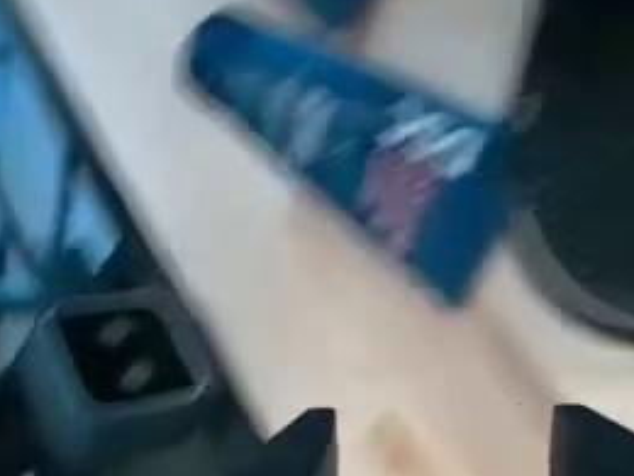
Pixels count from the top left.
distance between the point at (593, 69) and the point at (459, 15) (cm) = 4
range to the point at (593, 69) (cm) = 16
distance from camera to the point at (198, 79) (cm) = 23
relative depth the point at (315, 10) wrt the point at (481, 406) (cm) = 3
lens-to-point at (459, 15) distance (cm) = 19
camera depth of the point at (432, 25) (cm) = 20
